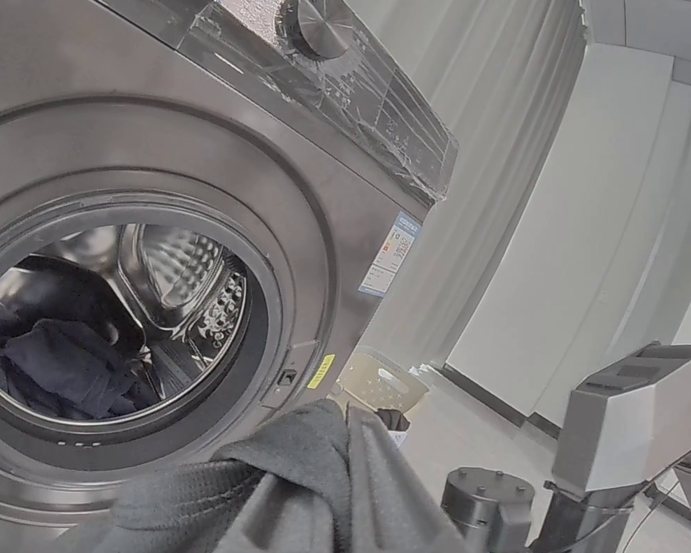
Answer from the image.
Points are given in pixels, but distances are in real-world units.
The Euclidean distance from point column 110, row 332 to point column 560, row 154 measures 276.7 centimetres.
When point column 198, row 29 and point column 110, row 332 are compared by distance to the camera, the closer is point column 198, row 29.
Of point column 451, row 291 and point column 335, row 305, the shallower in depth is point column 335, row 305.
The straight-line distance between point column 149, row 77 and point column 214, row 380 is 36.2 centimetres.
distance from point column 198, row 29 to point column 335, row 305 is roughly 31.8 centimetres
